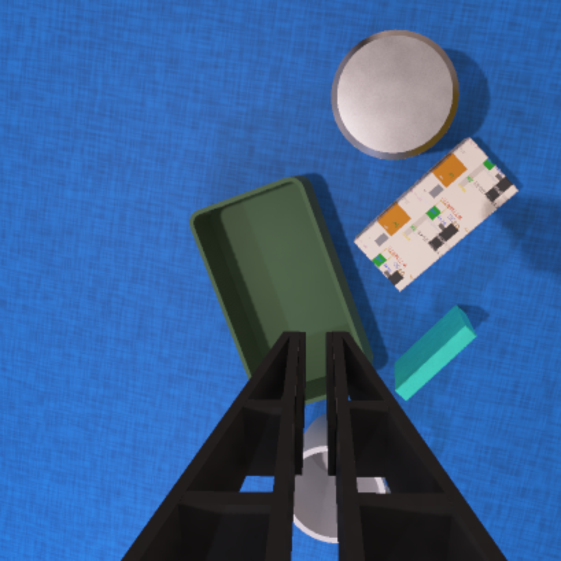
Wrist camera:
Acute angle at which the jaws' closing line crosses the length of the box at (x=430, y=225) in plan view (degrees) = 43 degrees
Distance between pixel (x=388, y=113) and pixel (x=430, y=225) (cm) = 11.1 cm
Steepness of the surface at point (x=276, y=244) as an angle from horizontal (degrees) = 0 degrees
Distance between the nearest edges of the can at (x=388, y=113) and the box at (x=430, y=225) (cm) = 1.6 cm
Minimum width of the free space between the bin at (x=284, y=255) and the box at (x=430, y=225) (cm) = 2.0 cm
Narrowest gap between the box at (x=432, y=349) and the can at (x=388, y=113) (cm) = 12.5 cm
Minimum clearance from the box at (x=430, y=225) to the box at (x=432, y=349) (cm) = 4.4 cm
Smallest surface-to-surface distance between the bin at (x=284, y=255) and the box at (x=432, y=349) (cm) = 1.8 cm
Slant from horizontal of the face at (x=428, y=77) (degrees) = 0 degrees
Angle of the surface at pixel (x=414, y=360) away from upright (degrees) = 0 degrees
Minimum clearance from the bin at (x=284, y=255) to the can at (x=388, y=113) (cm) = 4.7 cm
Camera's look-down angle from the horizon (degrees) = 72 degrees
